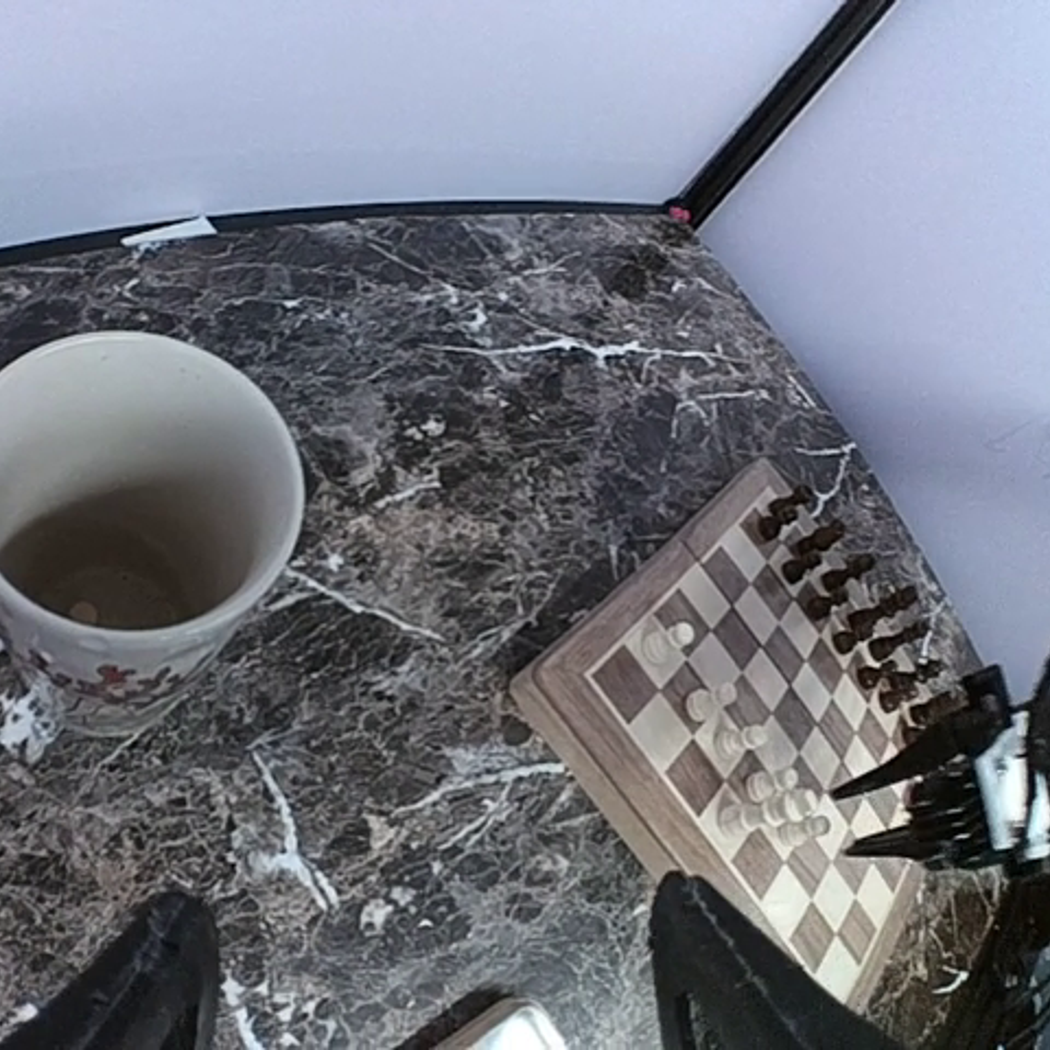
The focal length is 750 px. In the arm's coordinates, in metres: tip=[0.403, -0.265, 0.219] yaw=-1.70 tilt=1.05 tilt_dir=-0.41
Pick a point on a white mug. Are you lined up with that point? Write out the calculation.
White mug: pixel (119, 515)
Going straight down, the gripper lands at: (210, 935)
Error right in the image ≈ -0.057 m
Error up in the image ≈ 0.140 m
Image right, in the arm's axes = (cos(yaw), sin(yaw)) = (cos(-1.70), sin(-1.70)) = (-0.129, -0.992)
Image up, in the arm's axes = (-sin(yaw), cos(yaw)) = (0.992, -0.129)
Move = error right · image right + error up · image up = -0.057 · (-0.129, -0.992) + 0.140 · (0.992, -0.129) = (0.146, 0.038) m
Target = tip + move = (0.403, -0.265) + (0.146, 0.038) = (0.549, -0.227) m
Length of the move = √(0.146² + 0.038²) = 0.151 m
Lined up (within 0.02 m)? 0.151 ≥ 0.02, so no
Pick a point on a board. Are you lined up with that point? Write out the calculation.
Board: pixel (604, 694)
Going straight down, the gripper lands at: (210, 935)
Error right in the image ≈ 0.172 m
Error up in the image ≈ 0.114 m
Image right, in the arm's axes = (cos(yaw), sin(yaw)) = (cos(-1.70), sin(-1.70)) = (-0.129, -0.992)
Image up, in the arm's axes = (-sin(yaw), cos(yaw)) = (0.992, -0.129)
Move = error right · image right + error up · image up = 0.172 · (-0.129, -0.992) + 0.114 · (0.992, -0.129) = (0.091, -0.185) m
Target = tip + move = (0.403, -0.265) + (0.091, -0.185) = (0.494, -0.450) m
Length of the move = √(0.091² + (-0.185)²) = 0.206 m
Lined up (within 0.02 m)? 0.206 ≥ 0.02, so no
